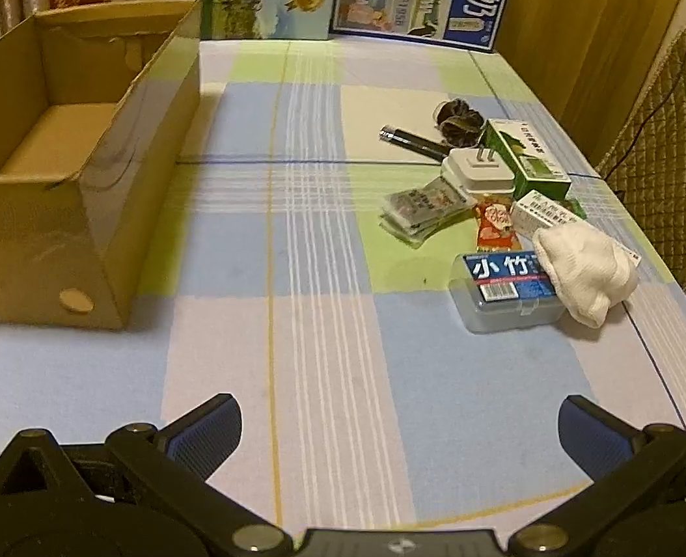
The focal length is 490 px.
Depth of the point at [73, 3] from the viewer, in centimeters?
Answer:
Approx. 56.5 centimeters.
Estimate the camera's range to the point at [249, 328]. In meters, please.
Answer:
Approx. 0.330 meters.
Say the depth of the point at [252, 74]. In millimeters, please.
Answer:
Approx. 594 millimeters.
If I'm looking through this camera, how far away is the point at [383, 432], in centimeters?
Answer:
Approx. 28.6 centimeters.
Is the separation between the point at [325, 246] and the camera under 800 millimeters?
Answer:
Yes.
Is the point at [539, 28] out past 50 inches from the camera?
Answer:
No.
